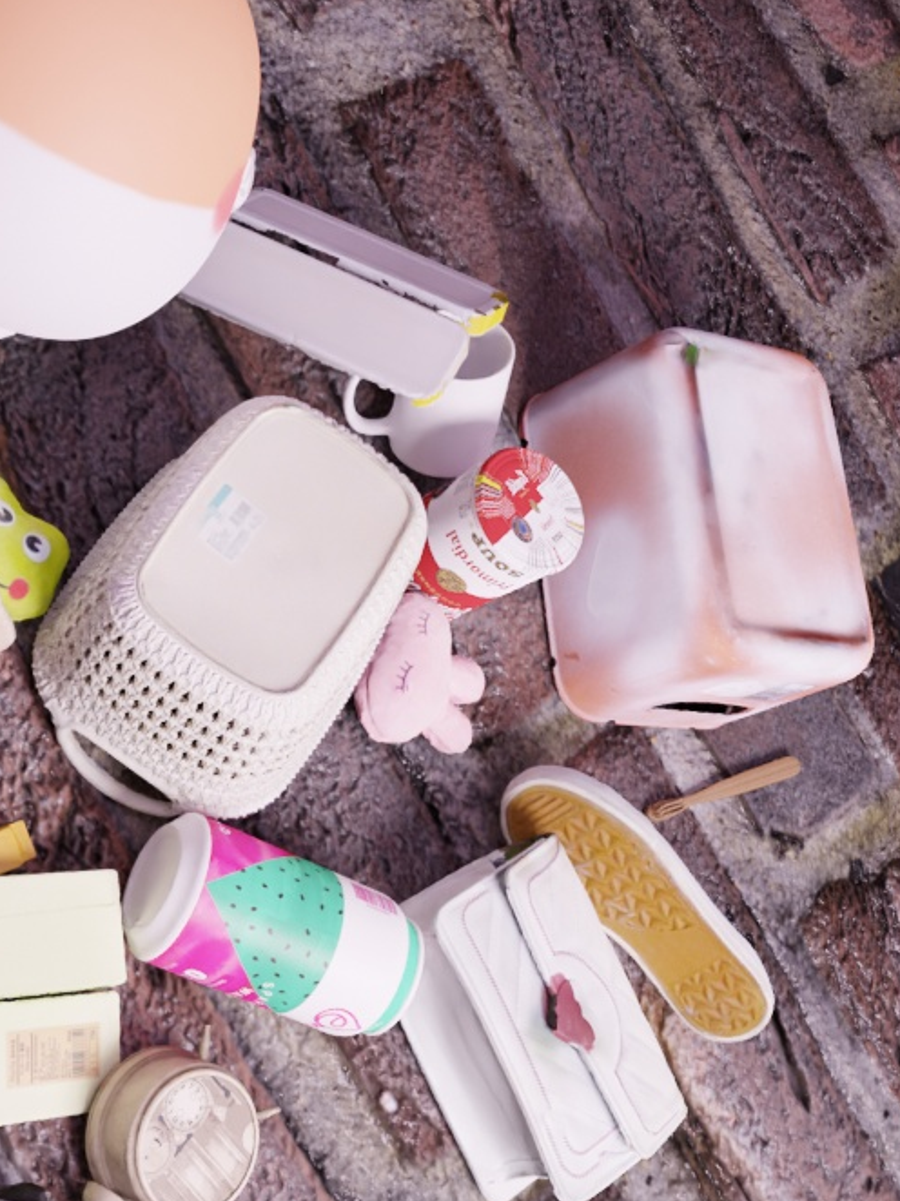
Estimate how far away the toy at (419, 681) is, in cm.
110.6
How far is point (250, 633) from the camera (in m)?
0.923
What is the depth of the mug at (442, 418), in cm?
114.4
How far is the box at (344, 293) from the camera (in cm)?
111.5
